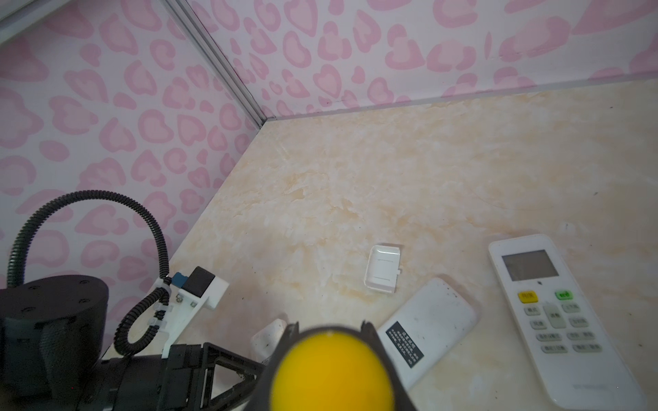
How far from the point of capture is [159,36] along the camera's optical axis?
524 mm

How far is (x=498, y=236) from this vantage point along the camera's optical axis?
0.265 meters

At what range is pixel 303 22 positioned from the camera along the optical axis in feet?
1.491

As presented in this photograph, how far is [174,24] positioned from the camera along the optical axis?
0.543m

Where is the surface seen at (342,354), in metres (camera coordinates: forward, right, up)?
(0.073, 0.005, -0.044)

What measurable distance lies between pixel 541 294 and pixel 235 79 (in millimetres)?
749

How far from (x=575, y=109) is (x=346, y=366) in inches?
17.00

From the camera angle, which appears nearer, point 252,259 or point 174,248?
point 252,259

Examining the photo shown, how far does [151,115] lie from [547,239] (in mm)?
731

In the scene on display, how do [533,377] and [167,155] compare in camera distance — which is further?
[167,155]

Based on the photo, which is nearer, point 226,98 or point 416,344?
point 416,344

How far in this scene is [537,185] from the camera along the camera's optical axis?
0.275 metres

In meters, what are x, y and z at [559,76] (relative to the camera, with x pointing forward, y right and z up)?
(0.348, 0.353, 0.185)

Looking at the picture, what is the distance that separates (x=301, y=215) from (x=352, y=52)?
0.321 metres

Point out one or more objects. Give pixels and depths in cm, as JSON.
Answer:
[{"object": "yellow-capped screwdriver", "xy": [331, 370], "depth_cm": 6.9}]

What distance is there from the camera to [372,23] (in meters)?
0.404

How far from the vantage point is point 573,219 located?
24.3 centimetres

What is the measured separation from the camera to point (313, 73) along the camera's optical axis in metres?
0.534
